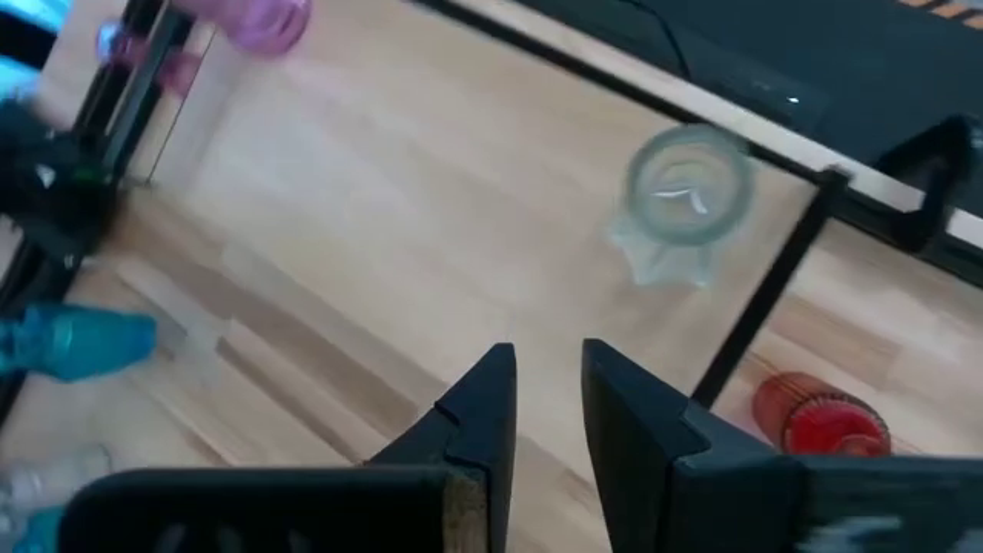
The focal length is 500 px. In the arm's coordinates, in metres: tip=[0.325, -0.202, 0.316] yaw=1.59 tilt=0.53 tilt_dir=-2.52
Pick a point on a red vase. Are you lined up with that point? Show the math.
Red vase: at (814, 420)
Where the gripper would land: (620, 333)
Offset right in the image: about 0.108 m
Offset up in the image: about -0.052 m
Image right, in the arm's axes = (cos(yaw), sin(yaw)) = (cos(1.59), sin(1.59)) = (-0.019, 1.000)
Image up, in the arm's axes = (-sin(yaw), cos(yaw)) = (-1.000, -0.019)
Move = offset right * image right + offset up * image up = 0.108 * (-0.019, 1.000) + (-0.052) * (-1.000, -0.019) = (0.050, 0.109) m
Goal = tip + move = (0.325, -0.202) + (0.050, 0.109) = (0.375, -0.093) m
Distance to move = sqrt(0.050^2 + 0.109^2) = 0.120 m
Lined up (within 0.02 m)? 0.120 >= 0.02, so no
